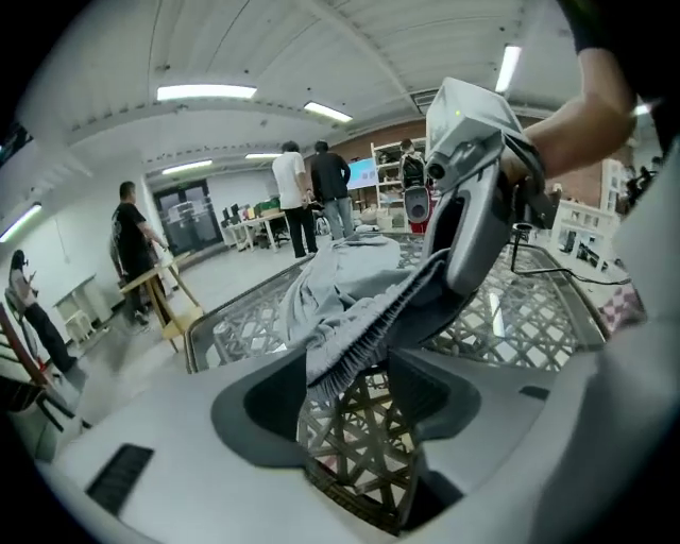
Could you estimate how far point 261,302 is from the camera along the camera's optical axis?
296mm

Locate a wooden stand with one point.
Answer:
[160, 292]

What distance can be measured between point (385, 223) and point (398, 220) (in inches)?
13.27

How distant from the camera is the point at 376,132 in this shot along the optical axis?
3.478 meters

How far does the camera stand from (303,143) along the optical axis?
14.530ft

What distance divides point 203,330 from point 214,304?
6.313ft

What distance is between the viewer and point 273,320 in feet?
0.815

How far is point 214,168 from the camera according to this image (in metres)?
3.788

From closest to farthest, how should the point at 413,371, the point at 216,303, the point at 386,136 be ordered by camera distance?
the point at 413,371, the point at 216,303, the point at 386,136

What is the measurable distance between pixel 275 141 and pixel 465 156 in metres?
5.678

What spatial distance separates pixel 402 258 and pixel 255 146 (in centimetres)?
563.5

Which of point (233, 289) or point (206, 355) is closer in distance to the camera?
point (206, 355)

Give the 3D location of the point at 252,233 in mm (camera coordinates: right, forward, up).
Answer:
(-2481, 3985, 1062)

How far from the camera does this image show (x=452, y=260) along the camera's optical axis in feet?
0.330

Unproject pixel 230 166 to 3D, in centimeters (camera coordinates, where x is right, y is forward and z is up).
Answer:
(-378.5, 413.4, 355.0)

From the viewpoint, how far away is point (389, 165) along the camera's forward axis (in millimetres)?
3167

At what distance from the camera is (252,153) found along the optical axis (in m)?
3.563

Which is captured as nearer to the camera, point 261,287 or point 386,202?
point 261,287
